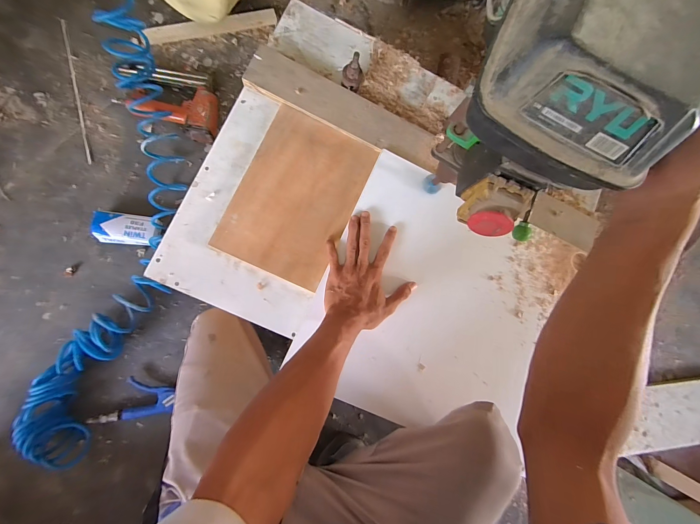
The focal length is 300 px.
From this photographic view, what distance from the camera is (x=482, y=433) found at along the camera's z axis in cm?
37.0

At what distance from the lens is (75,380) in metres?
0.63

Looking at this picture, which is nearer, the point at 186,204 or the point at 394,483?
the point at 394,483

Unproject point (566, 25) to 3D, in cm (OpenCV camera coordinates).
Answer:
(13.1, -14.3, 18.3)

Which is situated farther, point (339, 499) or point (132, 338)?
point (132, 338)

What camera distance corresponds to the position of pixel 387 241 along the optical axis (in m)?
0.51

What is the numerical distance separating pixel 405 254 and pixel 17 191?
0.84 metres

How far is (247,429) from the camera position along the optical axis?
269mm

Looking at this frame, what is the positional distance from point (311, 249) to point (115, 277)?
0.49 meters

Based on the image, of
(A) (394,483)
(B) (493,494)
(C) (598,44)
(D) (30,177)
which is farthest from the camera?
(D) (30,177)

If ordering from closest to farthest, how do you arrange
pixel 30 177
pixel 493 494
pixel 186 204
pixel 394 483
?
pixel 493 494 < pixel 394 483 < pixel 186 204 < pixel 30 177

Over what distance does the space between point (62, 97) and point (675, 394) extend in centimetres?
168.9

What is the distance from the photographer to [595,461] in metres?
0.26

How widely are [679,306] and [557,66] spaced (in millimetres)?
1149

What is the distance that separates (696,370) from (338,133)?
1137 mm

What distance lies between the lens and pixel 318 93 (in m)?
0.52

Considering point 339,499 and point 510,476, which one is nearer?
point 510,476

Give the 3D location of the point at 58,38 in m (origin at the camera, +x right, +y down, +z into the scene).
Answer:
(-0.647, -0.496, 0.672)

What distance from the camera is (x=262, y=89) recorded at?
51.9 cm

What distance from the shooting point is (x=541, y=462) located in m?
0.29

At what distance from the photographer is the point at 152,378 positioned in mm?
673

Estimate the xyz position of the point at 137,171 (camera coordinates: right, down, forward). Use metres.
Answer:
(-0.492, -0.210, 0.701)

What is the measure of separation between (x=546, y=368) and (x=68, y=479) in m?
0.92
